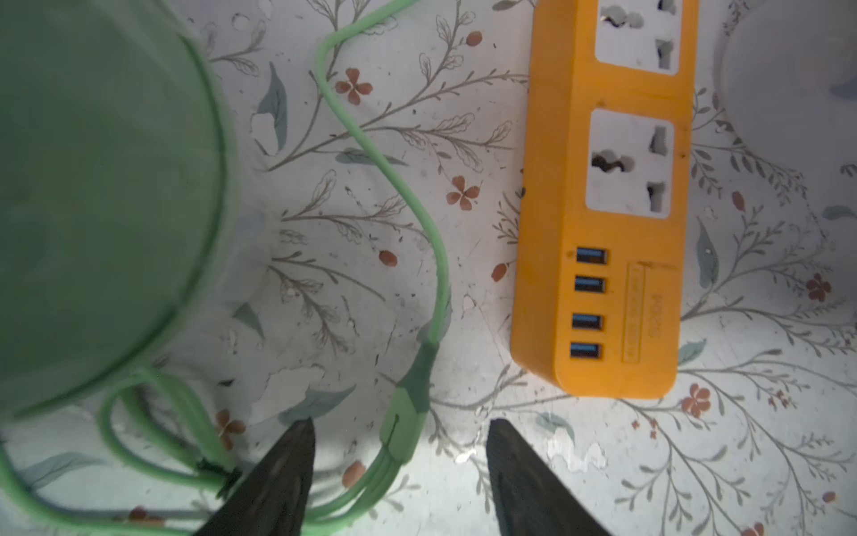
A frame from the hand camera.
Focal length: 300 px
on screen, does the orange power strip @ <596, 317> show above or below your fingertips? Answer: Above.
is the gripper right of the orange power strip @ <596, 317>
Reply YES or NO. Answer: NO.
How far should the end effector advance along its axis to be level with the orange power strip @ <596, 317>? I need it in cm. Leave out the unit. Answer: 2.2
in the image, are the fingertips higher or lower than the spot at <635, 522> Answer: Higher.
